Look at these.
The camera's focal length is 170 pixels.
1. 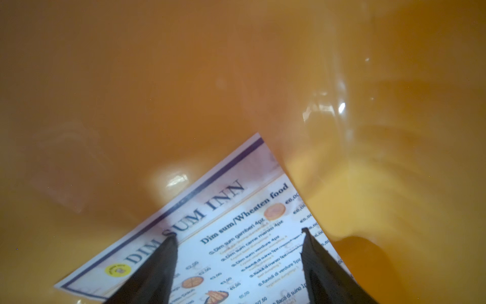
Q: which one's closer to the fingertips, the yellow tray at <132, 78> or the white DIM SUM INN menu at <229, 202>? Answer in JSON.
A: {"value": "white DIM SUM INN menu"}
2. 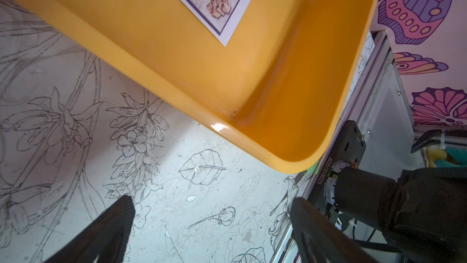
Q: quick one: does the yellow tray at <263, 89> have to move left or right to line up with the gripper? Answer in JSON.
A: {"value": "left"}
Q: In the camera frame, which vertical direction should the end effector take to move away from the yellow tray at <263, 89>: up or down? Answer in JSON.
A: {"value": "down"}
